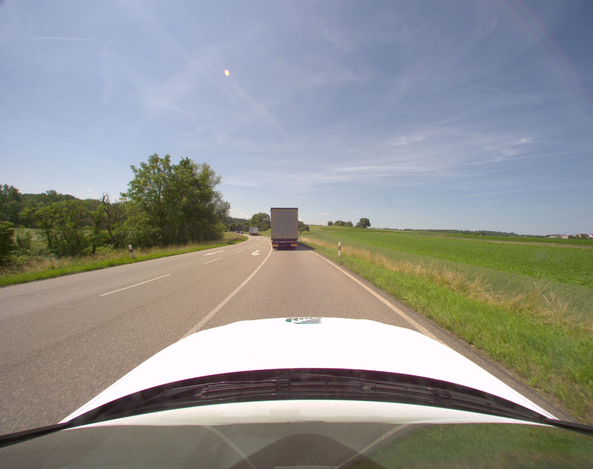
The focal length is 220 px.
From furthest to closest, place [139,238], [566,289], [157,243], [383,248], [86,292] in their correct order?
1. [383,248]
2. [157,243]
3. [139,238]
4. [566,289]
5. [86,292]

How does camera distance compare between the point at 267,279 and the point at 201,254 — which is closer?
the point at 267,279

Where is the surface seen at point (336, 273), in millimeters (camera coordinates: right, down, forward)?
(1396, 1532, 8603)

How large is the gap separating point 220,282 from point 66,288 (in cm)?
448

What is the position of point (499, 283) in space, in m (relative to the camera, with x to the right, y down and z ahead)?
(9.85, 2.47, 10.98)

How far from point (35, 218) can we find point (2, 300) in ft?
51.6

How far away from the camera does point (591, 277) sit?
14.7 meters

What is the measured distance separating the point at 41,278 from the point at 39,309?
5.19 meters

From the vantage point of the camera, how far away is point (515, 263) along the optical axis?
73.0 feet

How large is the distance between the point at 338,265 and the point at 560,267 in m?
23.1

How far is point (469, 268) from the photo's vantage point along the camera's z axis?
16109 millimetres

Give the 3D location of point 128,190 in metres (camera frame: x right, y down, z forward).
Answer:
(-20.56, -4.99, 26.48)

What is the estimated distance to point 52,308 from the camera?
189 inches

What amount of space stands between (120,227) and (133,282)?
2154 centimetres

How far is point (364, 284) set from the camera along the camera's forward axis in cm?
659

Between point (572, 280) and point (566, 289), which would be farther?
point (572, 280)

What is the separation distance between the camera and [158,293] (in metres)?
5.83

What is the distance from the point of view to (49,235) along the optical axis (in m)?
16.4

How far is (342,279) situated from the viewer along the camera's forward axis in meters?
7.46

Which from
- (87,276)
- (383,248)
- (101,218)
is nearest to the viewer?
(87,276)

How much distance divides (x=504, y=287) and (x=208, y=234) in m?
47.1

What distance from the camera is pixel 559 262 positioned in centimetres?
2362

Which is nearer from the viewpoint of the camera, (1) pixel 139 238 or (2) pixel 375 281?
(2) pixel 375 281
